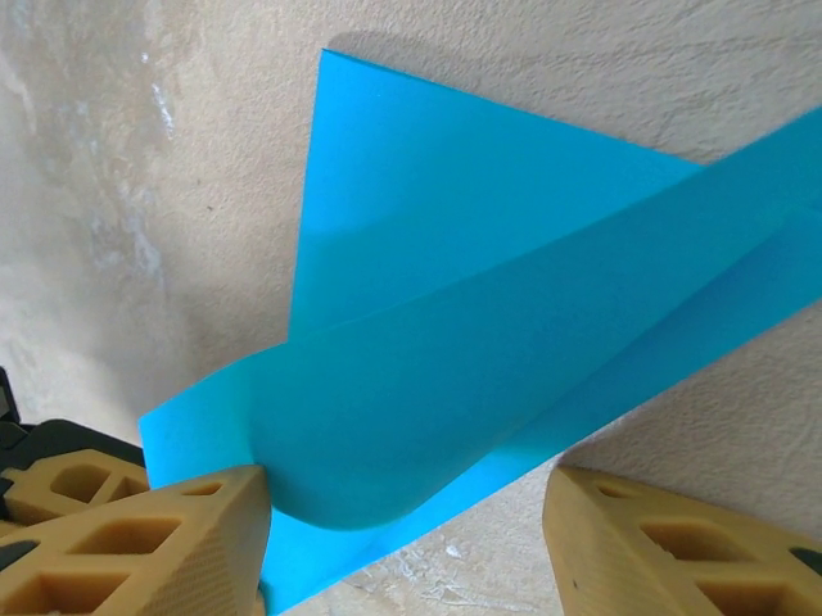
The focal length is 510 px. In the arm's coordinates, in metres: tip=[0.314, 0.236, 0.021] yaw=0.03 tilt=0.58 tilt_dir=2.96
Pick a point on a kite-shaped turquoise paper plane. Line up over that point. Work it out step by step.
Kite-shaped turquoise paper plane: pixel (515, 272)
Where the gripper would land: (411, 487)
Error right in the image ≈ 0.015 m
Error up in the image ≈ 0.044 m
Image right, in the arm's axes = (cos(yaw), sin(yaw)) = (cos(0.03), sin(0.03)) = (1.000, 0.030)
Image up, in the arm's axes = (-sin(yaw), cos(yaw)) = (-0.030, 1.000)
Move = error right · image right + error up · image up = 0.015 · (1.000, 0.030) + 0.044 · (-0.030, 1.000) = (0.014, 0.044) m
New position = tip + move = (0.314, 0.236) + (0.014, 0.044) = (0.328, 0.280) m
Length of the move = √(0.014² + 0.044²) = 0.046 m
Lined up before the move (within 0.02 m)? 0.046 ≥ 0.02, so no
